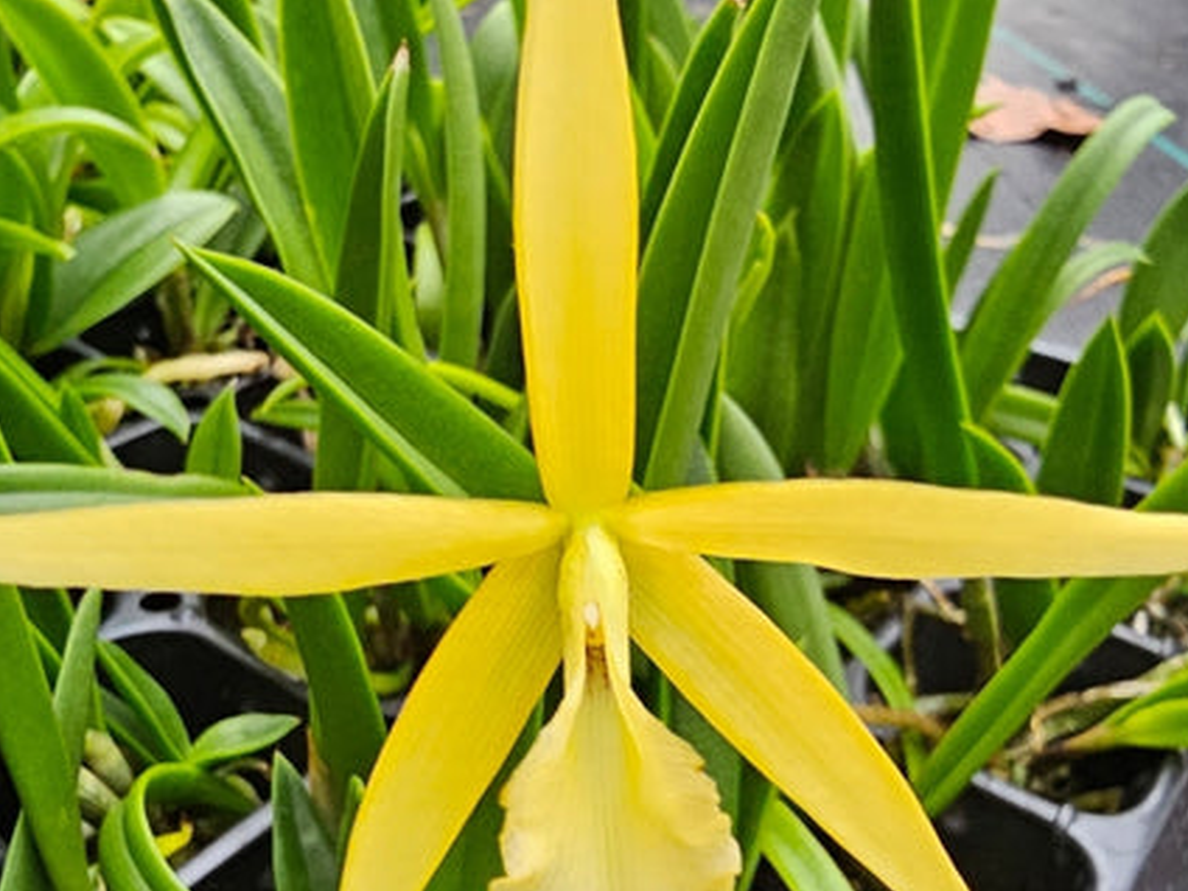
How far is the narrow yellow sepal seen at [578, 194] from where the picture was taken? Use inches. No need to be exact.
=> About 8 in.
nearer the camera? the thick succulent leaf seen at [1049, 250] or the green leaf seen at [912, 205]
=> the green leaf
